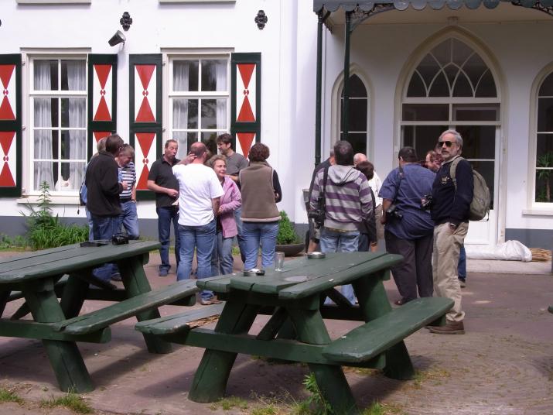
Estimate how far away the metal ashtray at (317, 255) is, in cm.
564.8
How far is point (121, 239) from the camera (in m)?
6.242
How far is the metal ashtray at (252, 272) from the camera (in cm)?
482.8
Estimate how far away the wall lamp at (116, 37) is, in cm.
1258.6
